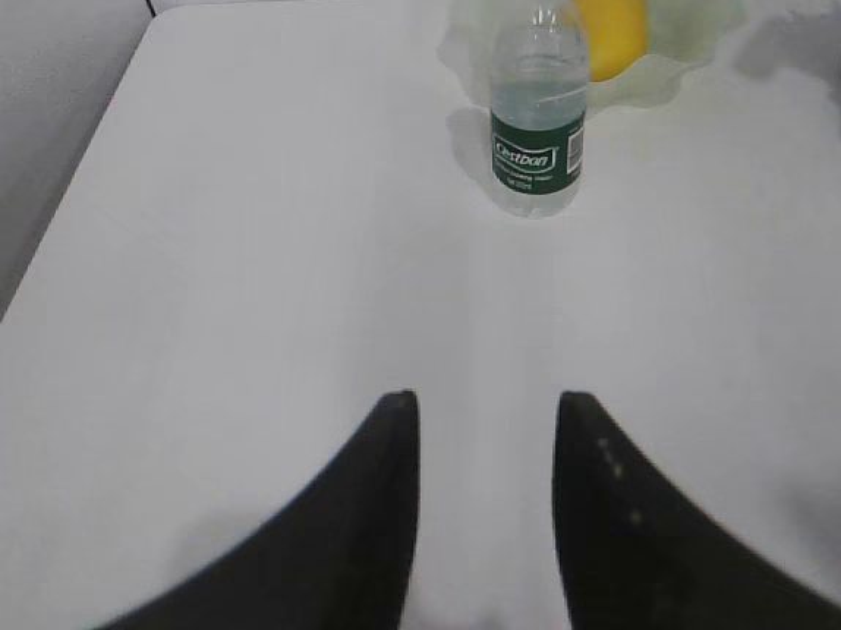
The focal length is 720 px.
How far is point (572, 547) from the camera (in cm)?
10.3
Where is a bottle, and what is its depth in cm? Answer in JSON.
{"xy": [538, 72], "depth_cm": 39.6}
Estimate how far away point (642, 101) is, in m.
0.546
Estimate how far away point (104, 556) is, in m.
0.343
